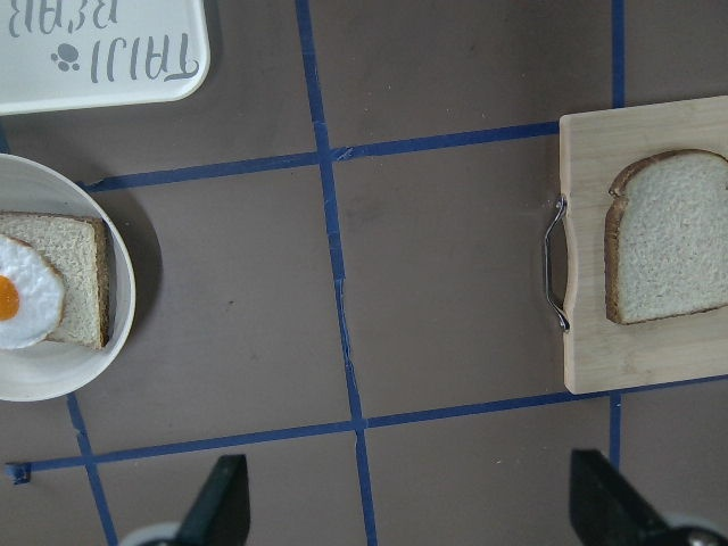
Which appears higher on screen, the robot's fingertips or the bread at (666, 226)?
the bread at (666, 226)
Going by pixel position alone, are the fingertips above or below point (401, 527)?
above
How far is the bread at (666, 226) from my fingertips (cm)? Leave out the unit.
35.6
